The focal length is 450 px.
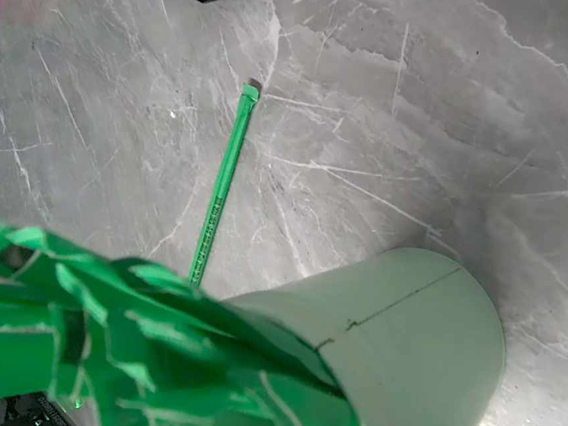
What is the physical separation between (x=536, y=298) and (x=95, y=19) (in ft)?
1.390

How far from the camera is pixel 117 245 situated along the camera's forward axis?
16.84 inches

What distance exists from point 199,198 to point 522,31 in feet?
0.818

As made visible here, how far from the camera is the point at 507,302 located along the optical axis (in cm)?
23.1

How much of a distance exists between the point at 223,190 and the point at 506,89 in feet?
0.676

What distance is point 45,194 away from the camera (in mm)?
494

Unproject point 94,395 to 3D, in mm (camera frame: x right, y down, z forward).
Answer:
(-34, 31, 87)

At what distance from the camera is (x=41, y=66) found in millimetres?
488

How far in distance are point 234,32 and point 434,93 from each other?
0.161 meters

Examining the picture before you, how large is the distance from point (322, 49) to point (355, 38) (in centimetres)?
2.4

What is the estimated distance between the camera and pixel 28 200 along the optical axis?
51.4 centimetres

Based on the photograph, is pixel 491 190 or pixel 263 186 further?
pixel 263 186

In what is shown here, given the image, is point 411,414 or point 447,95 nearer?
point 411,414

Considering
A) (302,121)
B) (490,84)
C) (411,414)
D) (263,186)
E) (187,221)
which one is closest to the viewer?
(411,414)

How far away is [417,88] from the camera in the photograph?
0.257 metres

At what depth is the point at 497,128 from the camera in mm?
231

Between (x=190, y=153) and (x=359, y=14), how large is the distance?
0.549 ft

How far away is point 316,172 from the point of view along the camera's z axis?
30.0 cm

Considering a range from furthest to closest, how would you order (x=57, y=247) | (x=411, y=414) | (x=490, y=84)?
(x=490, y=84)
(x=411, y=414)
(x=57, y=247)

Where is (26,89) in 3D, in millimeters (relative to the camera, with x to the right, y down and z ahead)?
(-266, -121, 506)

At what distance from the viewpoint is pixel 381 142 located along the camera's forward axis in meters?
0.271

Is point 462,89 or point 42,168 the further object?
point 42,168

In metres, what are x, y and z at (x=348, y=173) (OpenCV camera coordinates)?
(0.043, -0.024, 0.285)
